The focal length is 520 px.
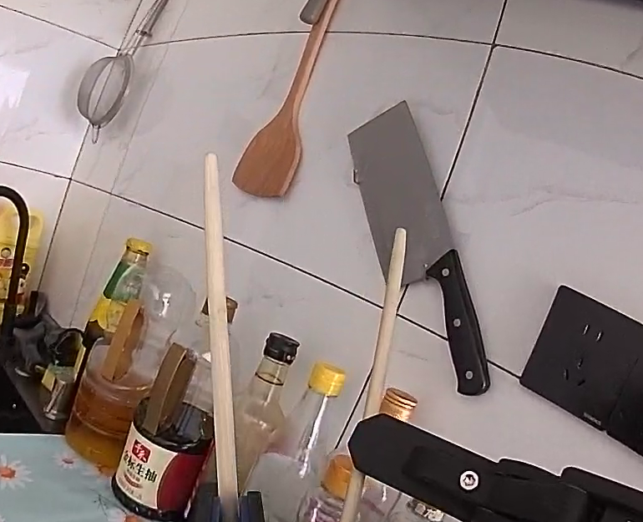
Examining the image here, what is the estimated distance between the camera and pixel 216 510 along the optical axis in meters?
0.102

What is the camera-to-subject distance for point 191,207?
28.01 inches

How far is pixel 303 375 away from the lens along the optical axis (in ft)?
1.757

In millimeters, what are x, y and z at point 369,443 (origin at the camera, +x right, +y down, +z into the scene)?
(15, 54, 148)

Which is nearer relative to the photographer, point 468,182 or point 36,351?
point 468,182

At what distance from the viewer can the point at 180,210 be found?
2.381 ft

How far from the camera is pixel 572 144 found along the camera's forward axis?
1.378 ft

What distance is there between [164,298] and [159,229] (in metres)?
0.187

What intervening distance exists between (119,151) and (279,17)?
1.269 ft

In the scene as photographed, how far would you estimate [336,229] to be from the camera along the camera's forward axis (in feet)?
1.816

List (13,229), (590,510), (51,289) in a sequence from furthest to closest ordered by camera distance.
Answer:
(51,289) → (13,229) → (590,510)

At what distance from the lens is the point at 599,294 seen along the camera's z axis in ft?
1.252

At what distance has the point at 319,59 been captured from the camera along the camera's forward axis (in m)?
0.621

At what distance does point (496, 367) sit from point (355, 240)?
0.195 m

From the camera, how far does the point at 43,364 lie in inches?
28.61

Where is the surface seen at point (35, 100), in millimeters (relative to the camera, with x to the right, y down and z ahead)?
(-539, -349, 880)

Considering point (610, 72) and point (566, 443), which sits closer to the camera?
point (566, 443)

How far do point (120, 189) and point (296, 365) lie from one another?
0.503 metres

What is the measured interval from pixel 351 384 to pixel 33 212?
0.756 metres

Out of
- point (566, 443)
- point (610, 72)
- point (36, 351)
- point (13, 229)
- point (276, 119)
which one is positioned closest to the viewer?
point (566, 443)

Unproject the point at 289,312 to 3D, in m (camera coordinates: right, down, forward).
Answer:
(-0.035, 0.057, 0.567)

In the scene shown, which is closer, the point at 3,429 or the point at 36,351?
the point at 3,429

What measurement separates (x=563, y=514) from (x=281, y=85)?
0.633 metres
